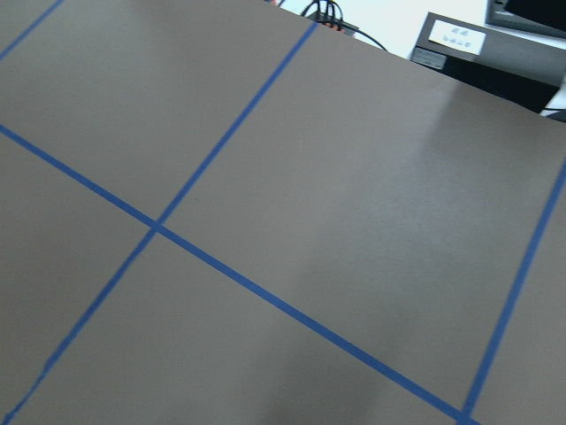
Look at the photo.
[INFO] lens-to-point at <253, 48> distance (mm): 630
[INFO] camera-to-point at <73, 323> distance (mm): 476
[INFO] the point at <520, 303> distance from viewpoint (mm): 460
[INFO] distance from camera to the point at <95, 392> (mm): 446
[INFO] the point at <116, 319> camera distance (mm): 476
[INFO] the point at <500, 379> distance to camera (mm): 431
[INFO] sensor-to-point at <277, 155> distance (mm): 553
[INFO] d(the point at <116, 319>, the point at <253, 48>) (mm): 434
